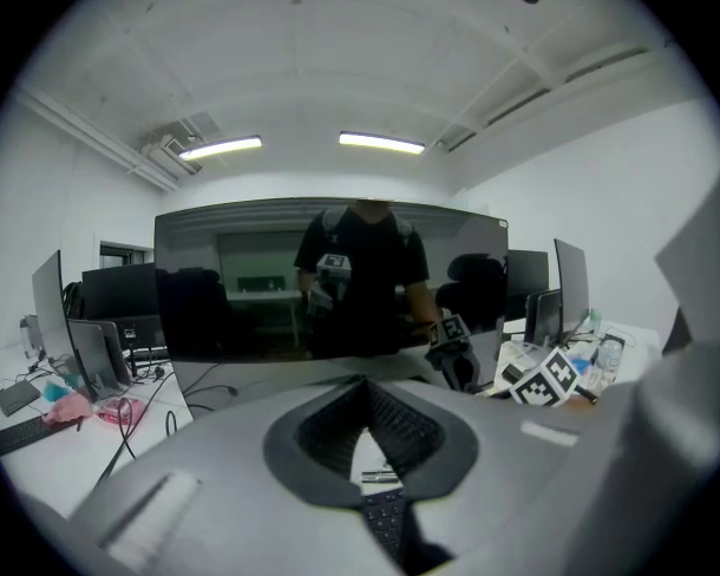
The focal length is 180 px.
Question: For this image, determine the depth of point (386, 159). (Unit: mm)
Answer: Maybe 2755 mm.

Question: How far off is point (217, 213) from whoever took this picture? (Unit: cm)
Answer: I'd estimate 19.3 cm.

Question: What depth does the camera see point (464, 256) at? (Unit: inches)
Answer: Roughly 10.9 in from the viewpoint.

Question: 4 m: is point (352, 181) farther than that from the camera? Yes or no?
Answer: No

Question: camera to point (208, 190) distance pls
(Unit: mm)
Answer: 2187 mm, roughly.

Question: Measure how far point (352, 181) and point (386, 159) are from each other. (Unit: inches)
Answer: Looks like 31.3 in.

